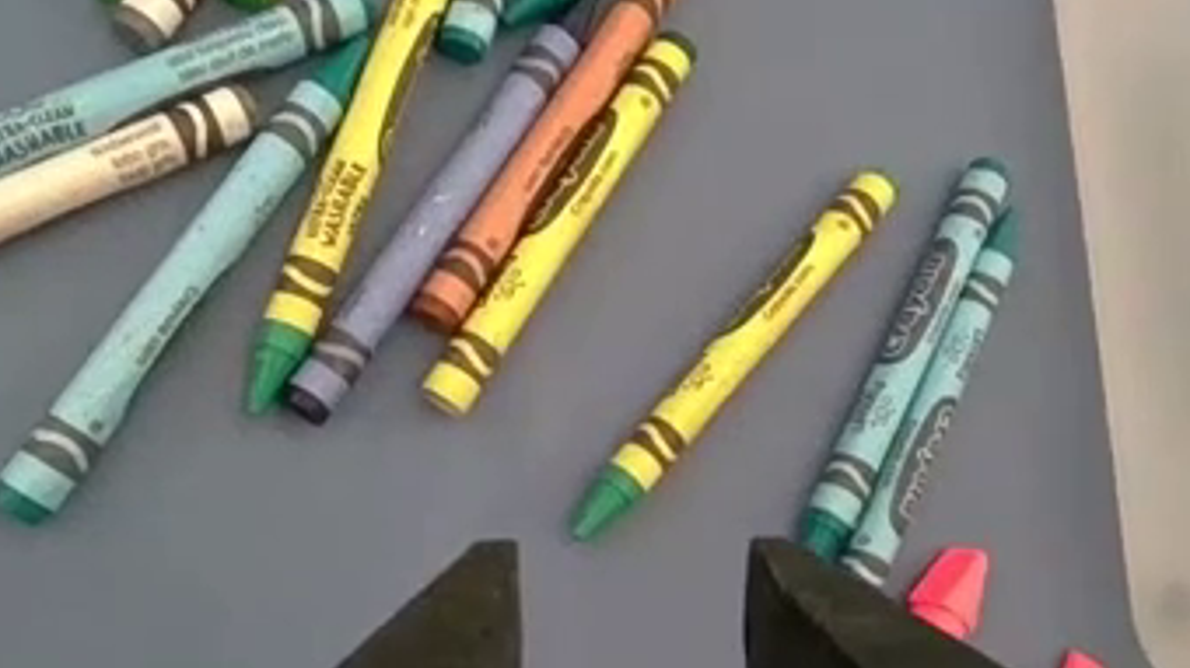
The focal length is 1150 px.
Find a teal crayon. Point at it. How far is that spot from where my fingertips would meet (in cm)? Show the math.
Where the fingertips would meet: at (646, 603), depth ~ 10.9 cm
Teal crayon: at (57, 456), depth ~ 16.4 cm
Ahead = object depth - fingertip depth = 16.4 - 10.9 = 5.5 cm
Right of the fingertips ~ -7.9 cm
Down from the fingertips ~ -1.2 cm
Straight-line distance = sqrt(ahead**2 + right**2 + down**2) = sqrt(5.5**2 + (-7.9)**2 + (-1.2)**2) = 9.7 cm
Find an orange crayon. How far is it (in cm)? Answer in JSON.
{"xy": [477, 253], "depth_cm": 18.8}
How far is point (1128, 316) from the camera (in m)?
0.228
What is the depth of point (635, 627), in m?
0.198
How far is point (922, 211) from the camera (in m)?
0.225
